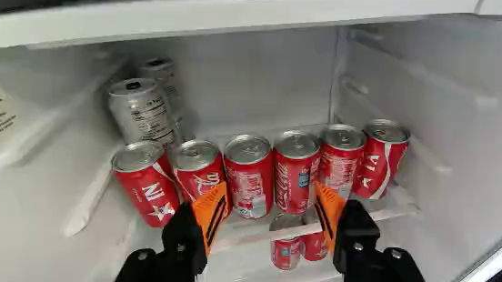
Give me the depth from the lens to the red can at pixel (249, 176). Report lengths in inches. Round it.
9 in
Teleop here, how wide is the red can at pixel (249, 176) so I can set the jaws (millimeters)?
51 mm
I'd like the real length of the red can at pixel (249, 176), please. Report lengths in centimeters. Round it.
11 cm
